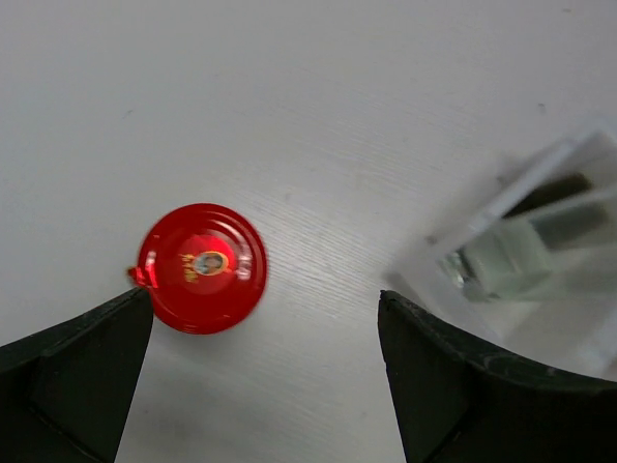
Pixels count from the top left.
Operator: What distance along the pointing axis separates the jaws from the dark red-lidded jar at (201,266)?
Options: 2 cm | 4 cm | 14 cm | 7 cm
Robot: 4 cm
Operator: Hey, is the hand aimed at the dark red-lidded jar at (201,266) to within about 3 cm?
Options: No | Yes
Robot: No
